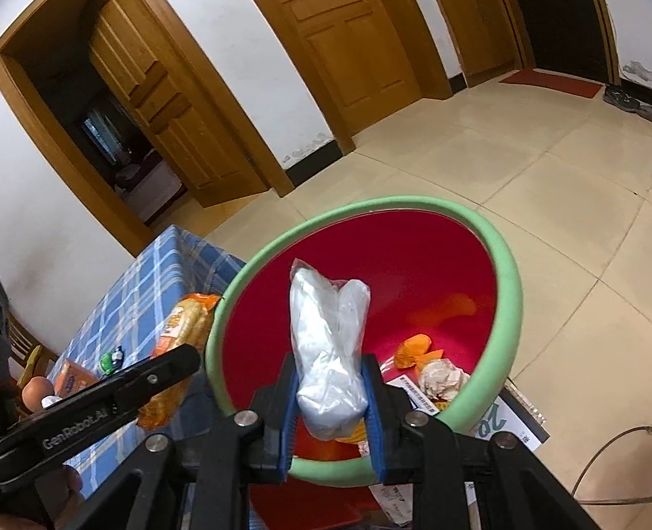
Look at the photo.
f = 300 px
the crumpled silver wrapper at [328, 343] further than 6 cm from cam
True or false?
True
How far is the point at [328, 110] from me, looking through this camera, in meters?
1.558 m
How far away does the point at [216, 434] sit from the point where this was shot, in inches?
2.6 in
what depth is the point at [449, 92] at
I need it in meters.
1.741 m
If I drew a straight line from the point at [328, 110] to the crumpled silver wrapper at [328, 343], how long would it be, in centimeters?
171.5 cm
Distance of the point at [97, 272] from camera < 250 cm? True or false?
True
